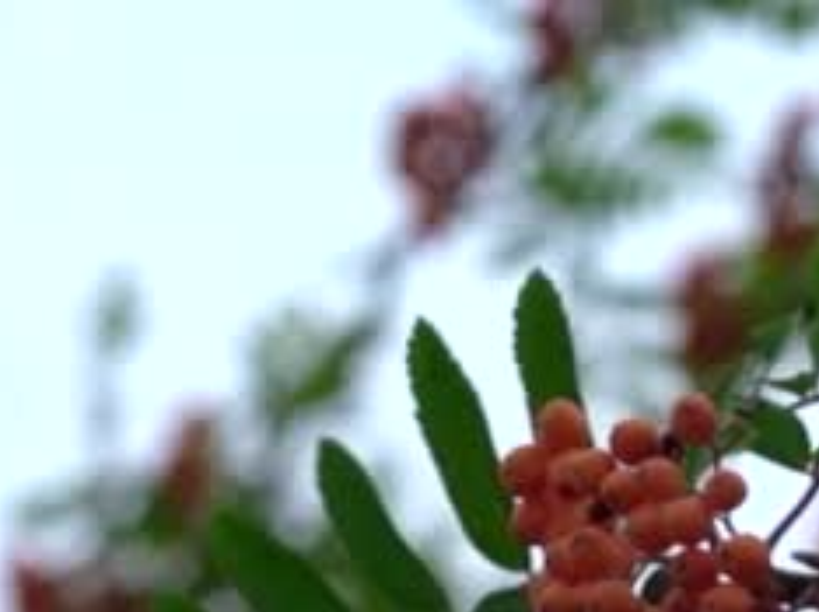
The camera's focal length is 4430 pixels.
Operator: How long is it, the dark green leaf located at column 460, row 445?
Options: 0.126 meters | 0.049 meters | 0.079 meters | 0.201 meters
Robot: 0.049 meters
Operator: What's the depth of the dark green leaf located at column 460, row 445 in this frame?
Options: 0.842 meters | 1.480 meters
Robot: 0.842 meters
Operator: Tell me how far into the scene the hanging berry bunch located at column 652, row 610 sits, measured from the camera.
Options: 0.754 meters | 0.376 meters
Robot: 0.754 meters
